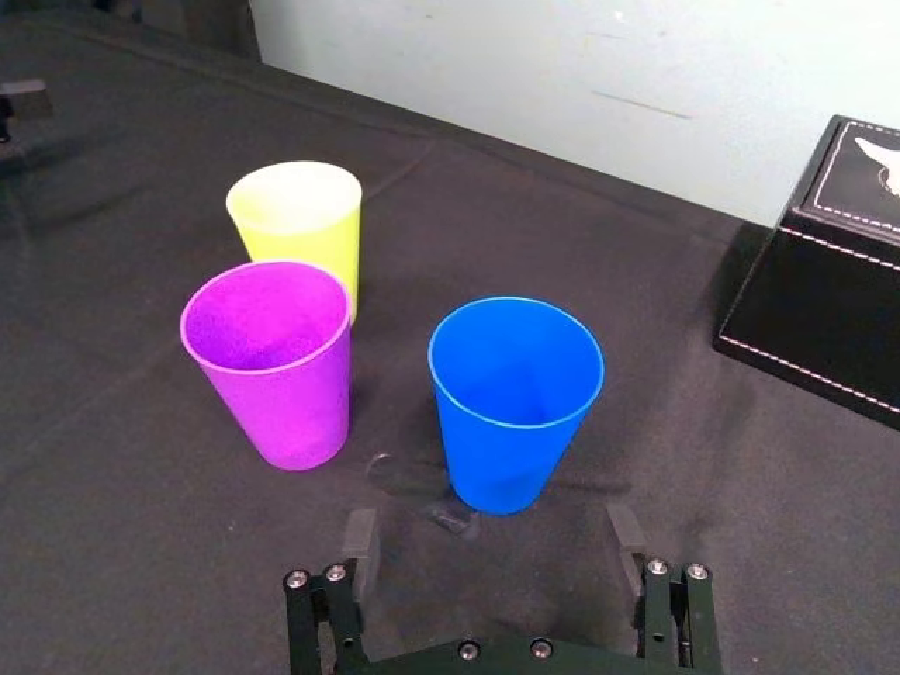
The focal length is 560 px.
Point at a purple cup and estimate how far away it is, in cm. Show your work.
Pixel: (267, 324)
Edges: (263, 457), (266, 261)
Apparent size = sqrt((266 - 263)^2 + (457 - 261)^2) = 196 px
True size: about 8.7 cm
Depth = focal length * true size / apparent size = 560 * 8.7 / 196 = 24.9 cm
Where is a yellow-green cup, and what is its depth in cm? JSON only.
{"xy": [296, 210], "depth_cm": 29.8}
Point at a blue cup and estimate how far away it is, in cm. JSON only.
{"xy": [516, 364], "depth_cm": 24.4}
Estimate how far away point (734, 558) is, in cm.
23.6
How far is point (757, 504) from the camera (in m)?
0.254
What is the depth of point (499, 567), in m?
0.230
